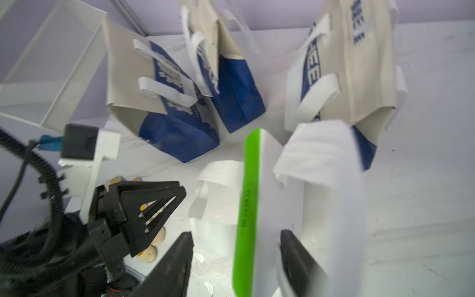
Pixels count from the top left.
[request] As seen by the hand camera, should the hand move up or down to line up on the white handle at column 193, row 42? Reply in plain English.
[reply] Up in the wrist-cam view.
[request] The white handle at column 193, row 42, left of the hand or right of it? Reply in plain English.
[reply] Left, that's it.
[request] Tell me whether the jaws would still fall short of the white handle at column 193, row 42 once pushed 510 millimeters along their axis.
[reply] Nope.
